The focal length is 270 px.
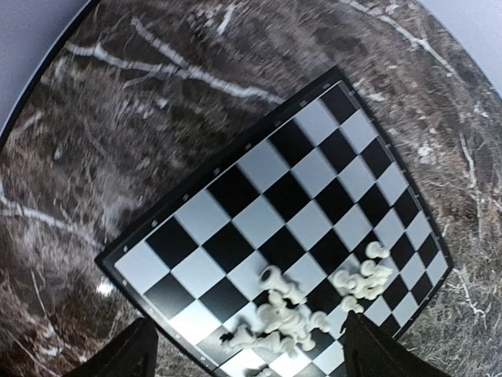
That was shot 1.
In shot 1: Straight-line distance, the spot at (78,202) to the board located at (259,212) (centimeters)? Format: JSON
{"estimate_cm": 15.6}
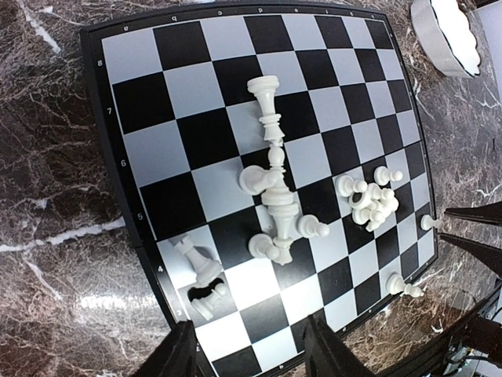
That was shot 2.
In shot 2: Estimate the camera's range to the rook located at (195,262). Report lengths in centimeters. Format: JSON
{"estimate_cm": 14.7}
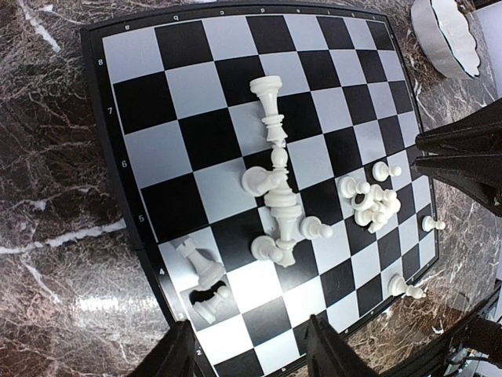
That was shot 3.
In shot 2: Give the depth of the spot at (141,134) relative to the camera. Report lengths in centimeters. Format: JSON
{"estimate_cm": 14.4}
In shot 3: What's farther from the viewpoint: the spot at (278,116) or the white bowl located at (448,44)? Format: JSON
{"estimate": "white bowl located at (448,44)"}
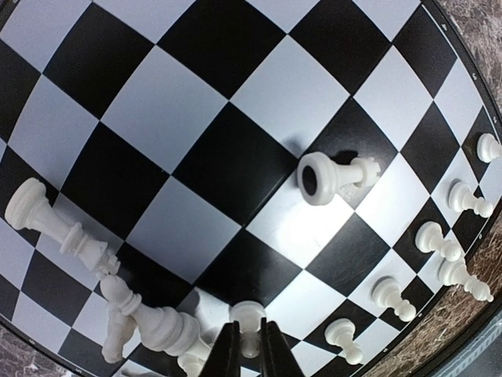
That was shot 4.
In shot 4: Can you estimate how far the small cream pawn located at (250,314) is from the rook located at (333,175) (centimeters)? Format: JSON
{"estimate_cm": 6.2}
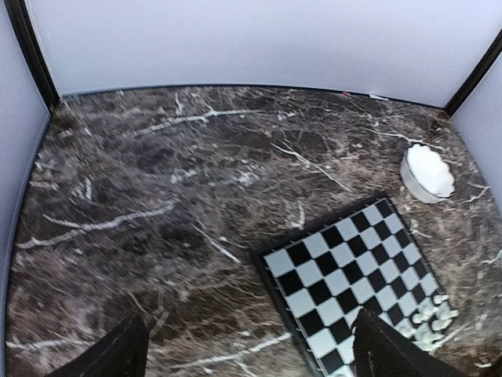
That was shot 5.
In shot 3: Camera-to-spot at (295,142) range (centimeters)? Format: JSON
{"estimate_cm": 17.4}
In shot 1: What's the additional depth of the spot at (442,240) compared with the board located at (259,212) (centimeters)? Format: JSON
{"estimate_cm": 4.0}
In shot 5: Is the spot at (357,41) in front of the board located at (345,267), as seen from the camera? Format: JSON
{"estimate": false}
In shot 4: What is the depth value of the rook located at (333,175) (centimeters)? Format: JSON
{"estimate_cm": 7.9}
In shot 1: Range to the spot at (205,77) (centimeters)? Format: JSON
{"estimate_cm": 22.5}
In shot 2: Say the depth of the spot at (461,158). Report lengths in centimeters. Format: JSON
{"estimate_cm": 29.3}
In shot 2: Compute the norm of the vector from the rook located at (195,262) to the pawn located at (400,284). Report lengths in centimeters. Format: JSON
{"estimate_cm": 18.6}
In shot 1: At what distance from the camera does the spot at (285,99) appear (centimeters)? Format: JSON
{"estimate_cm": 23.8}
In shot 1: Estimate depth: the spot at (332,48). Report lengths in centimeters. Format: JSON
{"estimate_cm": 24.9}
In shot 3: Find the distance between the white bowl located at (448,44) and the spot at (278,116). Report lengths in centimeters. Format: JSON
{"estimate_cm": 25.4}
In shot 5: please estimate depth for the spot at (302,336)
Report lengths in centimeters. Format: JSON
{"estimate_cm": 31.3}
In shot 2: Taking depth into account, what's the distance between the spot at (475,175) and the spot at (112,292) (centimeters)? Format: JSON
{"estimate_cm": 48.6}
